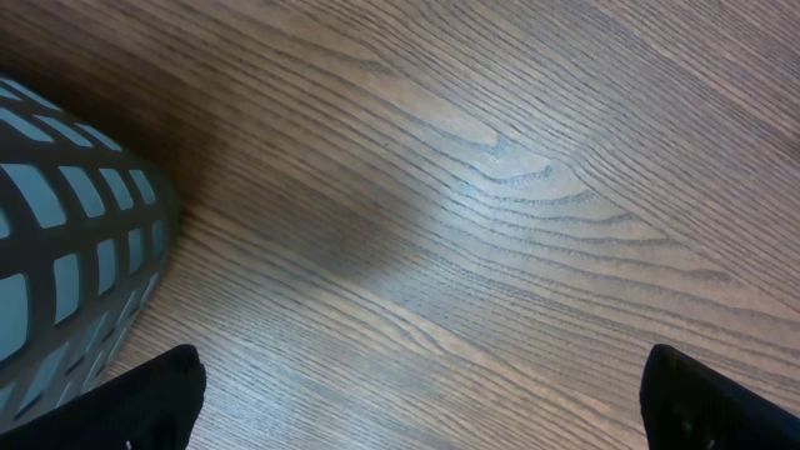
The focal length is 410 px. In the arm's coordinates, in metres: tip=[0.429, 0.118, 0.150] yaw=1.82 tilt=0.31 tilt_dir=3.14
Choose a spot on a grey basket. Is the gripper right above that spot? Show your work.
Grey basket: pixel (88, 199)
Where the gripper would land: (380, 242)
Gap right in the image ≈ -0.101 m
Gap up in the image ≈ 0.035 m
Image right, in the arm's axes = (cos(yaw), sin(yaw)) = (cos(1.82), sin(1.82)) = (-0.247, 0.969)
Image up, in the arm's axes = (-sin(yaw), cos(yaw)) = (-0.969, -0.247)
Move = gap right × image right + gap up × image up = -0.101 × (-0.247, 0.969) + 0.035 × (-0.969, -0.247) = (-0.009, -0.107) m
Target = tip + move = (0.429, 0.118) + (-0.009, -0.107) = (0.420, 0.011) m
Distance to move = √((-0.009)² + (-0.107)²) = 0.107 m
Lined up (within 0.02 m)? 0.107 ≥ 0.02, so no
